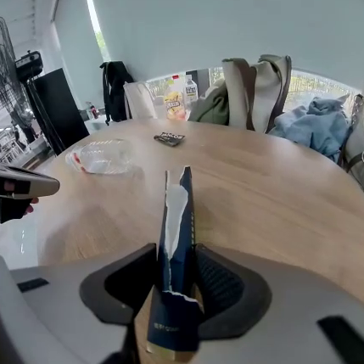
What's the range from the camera to the packet at (176, 221) in metres? Answer in JSON. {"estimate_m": 0.102}
What's the range from the camera to pixel (89, 77) in metres? Answer in JSON. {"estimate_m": 1.091}
What's the range from the camera to pixel (265, 161) in metres? Answer in JSON. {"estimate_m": 0.201}
What's the range from the camera to pixel (91, 93) in metres? Answer in JSON. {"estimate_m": 1.291}
What's the range from the camera to pixel (266, 209) in metres? Answer in JSON. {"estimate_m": 0.137}
